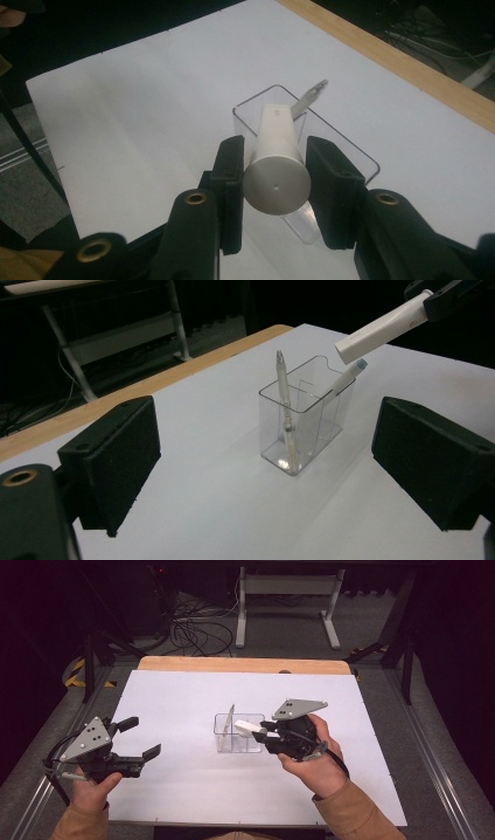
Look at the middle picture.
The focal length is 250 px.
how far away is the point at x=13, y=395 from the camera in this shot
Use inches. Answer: Roughly 61.0 inches.
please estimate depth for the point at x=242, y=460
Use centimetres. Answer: The camera is 34.6 centimetres from the point at x=242, y=460.
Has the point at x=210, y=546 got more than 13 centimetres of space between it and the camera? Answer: Yes
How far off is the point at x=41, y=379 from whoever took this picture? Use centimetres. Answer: That's 158.3 centimetres.
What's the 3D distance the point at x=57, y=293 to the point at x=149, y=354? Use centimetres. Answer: About 134.3 centimetres apart.
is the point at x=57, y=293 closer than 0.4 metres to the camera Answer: No
